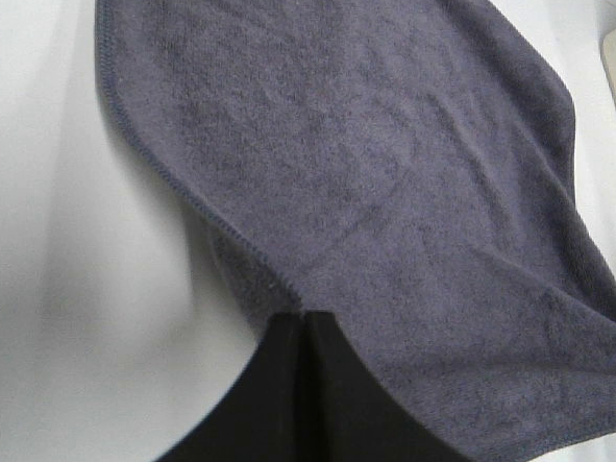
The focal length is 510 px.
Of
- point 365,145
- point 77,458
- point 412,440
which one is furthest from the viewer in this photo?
point 365,145

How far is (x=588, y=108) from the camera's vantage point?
17.79 inches

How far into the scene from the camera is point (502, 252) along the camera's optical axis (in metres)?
0.316

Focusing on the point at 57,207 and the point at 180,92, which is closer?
the point at 57,207

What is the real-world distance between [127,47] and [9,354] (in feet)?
0.393

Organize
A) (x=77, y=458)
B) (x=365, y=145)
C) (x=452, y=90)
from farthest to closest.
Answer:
1. (x=452, y=90)
2. (x=365, y=145)
3. (x=77, y=458)

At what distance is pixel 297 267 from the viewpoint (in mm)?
223

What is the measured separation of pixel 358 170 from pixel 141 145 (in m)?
0.111

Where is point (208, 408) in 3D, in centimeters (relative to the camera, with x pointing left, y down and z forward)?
(3.6, 6.4, 18.9)

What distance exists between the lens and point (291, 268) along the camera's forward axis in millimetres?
221

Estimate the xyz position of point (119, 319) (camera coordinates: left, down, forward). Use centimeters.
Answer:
(6.5, 3.0, 17.7)

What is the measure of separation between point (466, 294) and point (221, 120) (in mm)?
163

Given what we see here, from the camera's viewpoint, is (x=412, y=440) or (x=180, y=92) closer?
(x=412, y=440)

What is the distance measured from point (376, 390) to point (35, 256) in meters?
0.129

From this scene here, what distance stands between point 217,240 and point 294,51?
11.1cm

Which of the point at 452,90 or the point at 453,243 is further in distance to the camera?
the point at 452,90

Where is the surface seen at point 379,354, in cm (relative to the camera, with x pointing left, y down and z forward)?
(-3.3, 5.6, 23.9)

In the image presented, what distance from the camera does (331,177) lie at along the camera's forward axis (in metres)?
0.248

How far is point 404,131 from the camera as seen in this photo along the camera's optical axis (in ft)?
0.943

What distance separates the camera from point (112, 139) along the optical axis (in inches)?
7.44

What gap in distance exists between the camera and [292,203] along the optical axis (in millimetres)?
230

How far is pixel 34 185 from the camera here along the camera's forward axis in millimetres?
170

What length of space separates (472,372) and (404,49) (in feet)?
0.611
